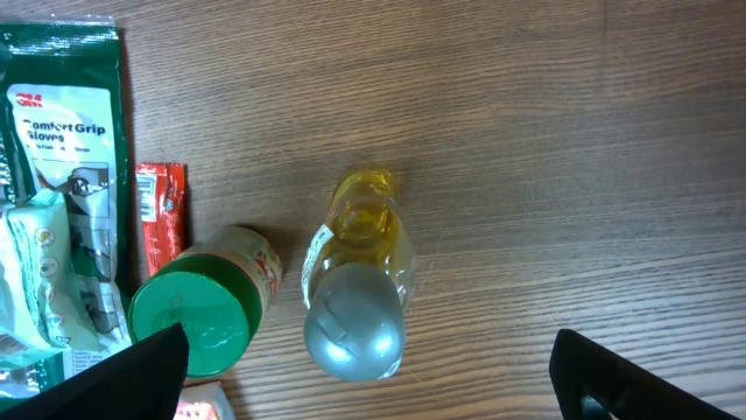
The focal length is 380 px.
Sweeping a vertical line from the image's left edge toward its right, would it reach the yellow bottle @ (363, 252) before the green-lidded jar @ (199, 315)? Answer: no
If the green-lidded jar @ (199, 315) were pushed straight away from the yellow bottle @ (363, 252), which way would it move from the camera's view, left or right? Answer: left
